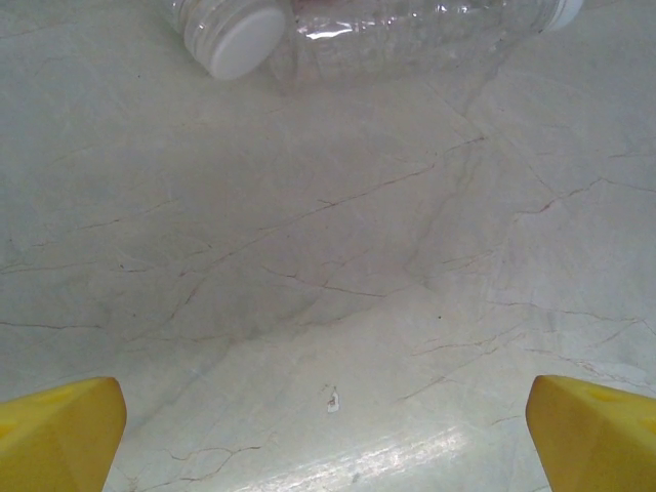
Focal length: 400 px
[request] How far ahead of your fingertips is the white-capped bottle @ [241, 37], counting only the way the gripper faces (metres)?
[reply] About 0.104 m, forward only.
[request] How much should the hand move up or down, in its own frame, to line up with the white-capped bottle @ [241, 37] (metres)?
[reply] Shift 0.077 m up.
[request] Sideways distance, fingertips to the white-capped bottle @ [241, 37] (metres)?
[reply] Looks like 0.031 m to the left.
